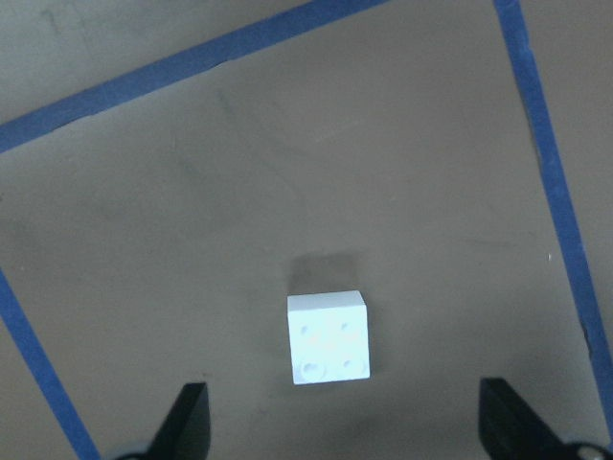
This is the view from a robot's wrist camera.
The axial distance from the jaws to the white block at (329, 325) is 19 mm.
